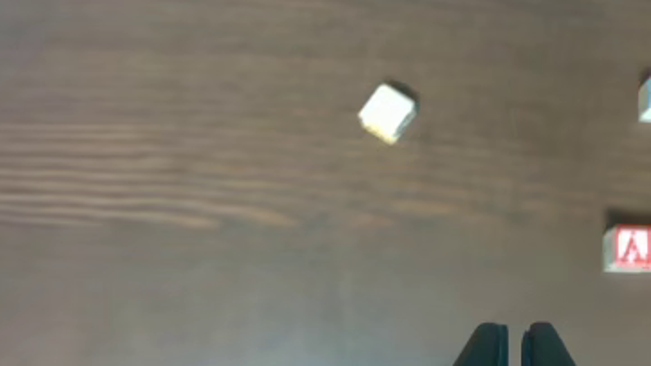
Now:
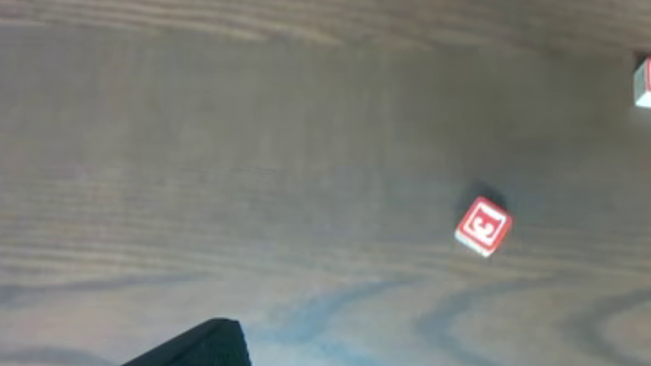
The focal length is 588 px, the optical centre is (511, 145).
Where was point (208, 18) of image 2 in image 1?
[157, 207]
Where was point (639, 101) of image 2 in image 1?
[609, 268]
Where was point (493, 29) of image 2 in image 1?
[455, 196]
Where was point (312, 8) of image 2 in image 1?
[266, 186]
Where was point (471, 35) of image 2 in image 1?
[433, 204]
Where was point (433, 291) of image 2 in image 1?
out of view
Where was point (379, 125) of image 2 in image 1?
[338, 313]
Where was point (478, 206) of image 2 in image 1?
out of view
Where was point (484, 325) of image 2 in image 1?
out of view
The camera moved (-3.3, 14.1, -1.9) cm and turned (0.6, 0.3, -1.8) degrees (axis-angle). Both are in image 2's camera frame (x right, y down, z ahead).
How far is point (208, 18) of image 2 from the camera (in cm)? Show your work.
Same point in image 1: (157, 207)
Lens distortion: small
With the camera's turn undone = (157, 207) rotated by (-0.6, -0.3, 1.8) degrees = (151, 202)
Disparity in y = 202 − 18 = 184 px
Pixels from centre = 202 − 145 = 57 px
Depth = (focal length × move down − pixels from centre × move ahead) ÷ disparity = (588 × 14.1 − 57 × (-1.9)) ÷ 184 = (8290.8 − (-108.3)) ÷ 184 = 8399.1 ÷ 184 = 45.6 cm
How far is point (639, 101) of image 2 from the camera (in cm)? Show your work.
Same point in image 1: (609, 268)
Lens distortion: small
With the camera's turn undone = (609, 268) rotated by (-0.6, -0.3, 1.8) degrees = (602, 277)
Disparity in y = 277 − 101 = 176 px
Pixels from centre = 277 − 145 = 132 px
Depth = (focal length × move down − pixels from centre × move ahead) ÷ disparity = (588 × 14.1 − 132 × (-1.9)) ÷ 176 = (8290.8 − (-250.8)) ÷ 176 = 8541.6 ÷ 176 = 48.5 cm
